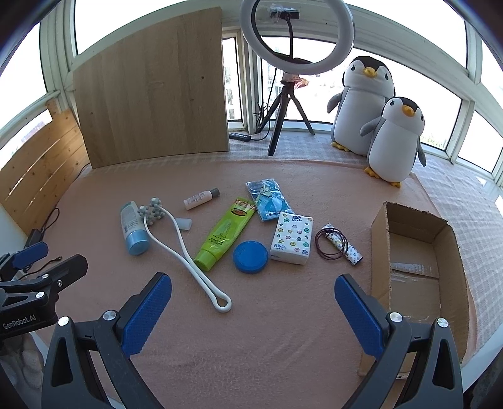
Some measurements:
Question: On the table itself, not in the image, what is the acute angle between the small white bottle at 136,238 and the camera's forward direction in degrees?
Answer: 34

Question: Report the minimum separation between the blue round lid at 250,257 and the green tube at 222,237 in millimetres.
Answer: 10

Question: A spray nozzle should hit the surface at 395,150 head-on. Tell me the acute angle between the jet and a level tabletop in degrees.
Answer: 9

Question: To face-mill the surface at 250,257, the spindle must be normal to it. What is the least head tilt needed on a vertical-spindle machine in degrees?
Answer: 1

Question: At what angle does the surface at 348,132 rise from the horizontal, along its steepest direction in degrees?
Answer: 90

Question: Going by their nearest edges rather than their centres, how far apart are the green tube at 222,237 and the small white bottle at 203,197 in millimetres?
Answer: 40

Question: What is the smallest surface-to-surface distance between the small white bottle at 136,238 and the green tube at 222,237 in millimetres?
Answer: 97

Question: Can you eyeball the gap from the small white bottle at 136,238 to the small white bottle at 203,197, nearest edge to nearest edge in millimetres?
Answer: 85

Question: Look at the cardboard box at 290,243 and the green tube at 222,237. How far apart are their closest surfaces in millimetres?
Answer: 54

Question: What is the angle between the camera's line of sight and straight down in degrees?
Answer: 45

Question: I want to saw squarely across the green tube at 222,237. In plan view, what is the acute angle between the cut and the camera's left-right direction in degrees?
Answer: 29

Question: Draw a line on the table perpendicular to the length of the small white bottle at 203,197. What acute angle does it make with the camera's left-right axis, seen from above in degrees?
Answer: 60

